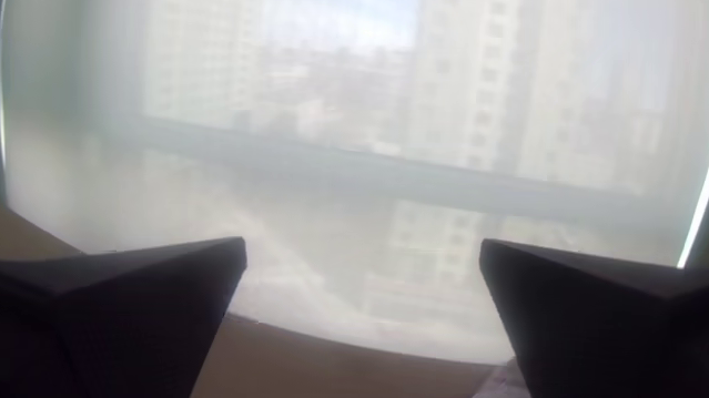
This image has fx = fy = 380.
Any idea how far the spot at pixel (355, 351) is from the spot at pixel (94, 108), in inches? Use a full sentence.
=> A straight line from the spot at pixel (355, 351) to the spot at pixel (94, 108) would be 26.7 in long.
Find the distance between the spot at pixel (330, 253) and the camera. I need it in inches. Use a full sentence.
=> Along the camera's viewing axis, the spot at pixel (330, 253) is 25.6 in out.
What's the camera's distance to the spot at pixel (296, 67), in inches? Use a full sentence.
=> By my estimate, the spot at pixel (296, 67) is 21.4 in from the camera.
